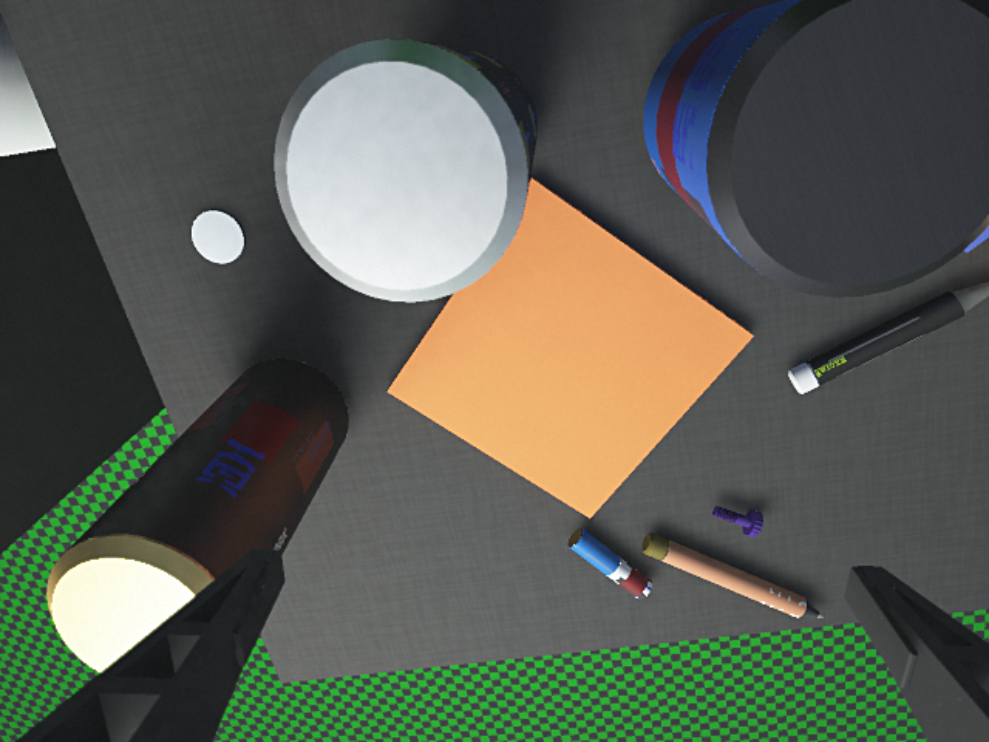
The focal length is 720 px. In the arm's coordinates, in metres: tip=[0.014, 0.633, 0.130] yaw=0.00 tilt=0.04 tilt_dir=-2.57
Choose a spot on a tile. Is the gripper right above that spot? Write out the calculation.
Tile: pixel (567, 356)
Spot straight below the gripper: (555, 311)
Offset right in the picture ≈ 0.006 m
Offset up in the picture ≈ -0.019 m
Picture right, in the arm's axes = (cos(yaw), sin(yaw)) = (cos(0.00), sin(0.00)) = (1.000, 0.000)
Picture up, in the arm's axes = (-sin(yaw), cos(yaw)) = (0.000, 1.000)
Move = offset right × picture right + offset up × picture up = 0.006 × (1.000, 0.000) + (-0.019) × (0.000, 1.000) = (0.006, -0.019) m
Goal = tip + move = (0.014, 0.633) + (0.006, -0.019) = (0.020, 0.614) m
Distance to move = √(0.006² + (-0.019)²) = 0.01992 m
Lined up (within 0.02 m)? 0.01992 < 0.02, so yes
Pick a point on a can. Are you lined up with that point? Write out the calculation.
Can: pixel (407, 166)
Spot straight below the gripper: (555, 311)
Offset right in the picture ≈ -0.034 m
Offset up in the picture ≈ 0.072 m
Picture right, in the arm's axes = (cos(yaw), sin(yaw)) = (cos(0.00), sin(0.00)) = (1.000, 0.000)
Picture up, in the arm's axes = (-sin(yaw), cos(yaw)) = (0.000, 1.000)
Move = offset right × picture right + offset up × picture up = -0.034 × (1.000, 0.000) + 0.072 × (0.000, 1.000) = (-0.034, 0.072) m
Goal = tip + move = (0.014, 0.633) + (-0.034, 0.072) = (-0.020, 0.705) m
Distance to move = √((-0.034)² + 0.072²) = 0.080 m
Lined up (within 0.02 m)? 0.080 ≥ 0.02, so no
